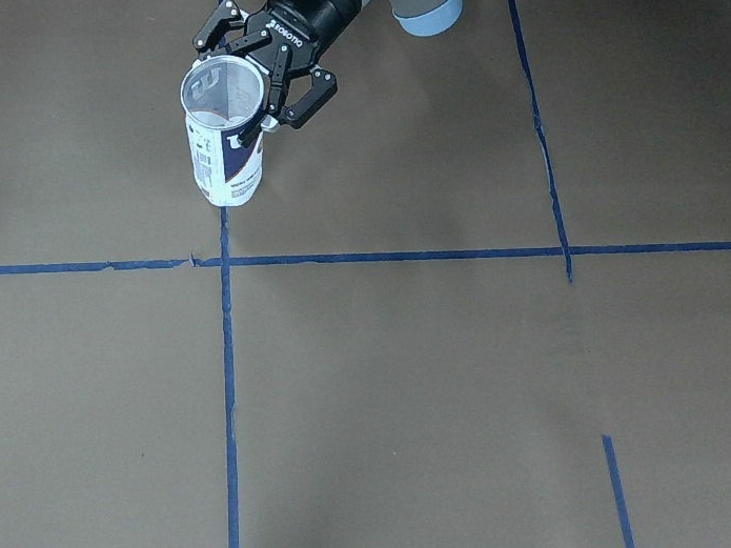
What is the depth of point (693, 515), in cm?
74.8
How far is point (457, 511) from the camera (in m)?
0.739
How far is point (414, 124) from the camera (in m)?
0.922
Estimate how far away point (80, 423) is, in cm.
75.6
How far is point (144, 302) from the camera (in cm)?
81.0
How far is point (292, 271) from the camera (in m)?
0.833
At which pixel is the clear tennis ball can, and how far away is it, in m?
(222, 94), 0.738 m
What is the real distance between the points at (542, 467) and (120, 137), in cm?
60.0
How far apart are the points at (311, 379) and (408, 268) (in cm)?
17.0
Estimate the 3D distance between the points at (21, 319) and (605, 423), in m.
0.643
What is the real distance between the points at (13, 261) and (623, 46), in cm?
82.9
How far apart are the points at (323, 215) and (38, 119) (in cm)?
37.0
